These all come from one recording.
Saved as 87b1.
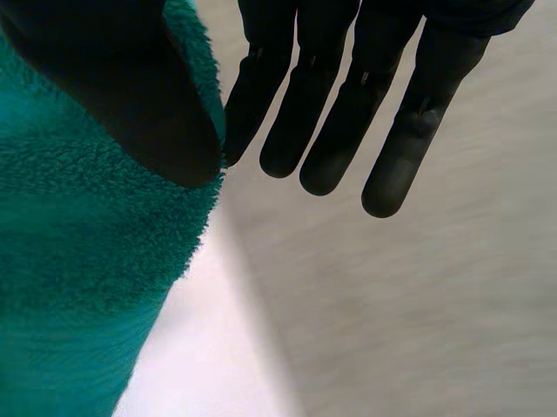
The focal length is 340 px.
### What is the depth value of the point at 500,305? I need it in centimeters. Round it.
46

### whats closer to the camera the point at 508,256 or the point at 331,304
point at 508,256

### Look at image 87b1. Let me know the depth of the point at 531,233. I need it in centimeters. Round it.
45

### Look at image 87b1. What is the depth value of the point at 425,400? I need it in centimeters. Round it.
49

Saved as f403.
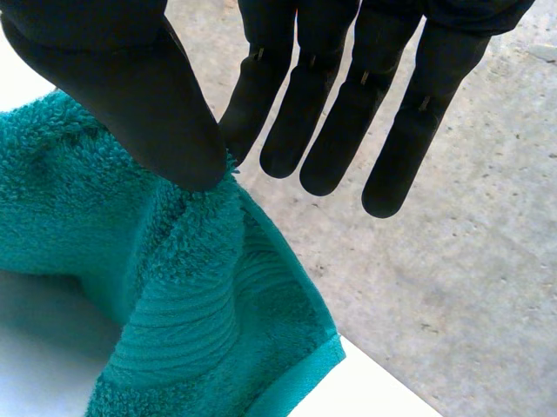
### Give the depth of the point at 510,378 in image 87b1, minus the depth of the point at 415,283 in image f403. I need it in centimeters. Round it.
-13

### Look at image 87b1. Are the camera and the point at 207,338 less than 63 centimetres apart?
yes

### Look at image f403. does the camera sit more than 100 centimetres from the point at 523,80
no

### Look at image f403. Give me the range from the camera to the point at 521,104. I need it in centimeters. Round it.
53

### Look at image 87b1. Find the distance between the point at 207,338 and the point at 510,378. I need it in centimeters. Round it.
41

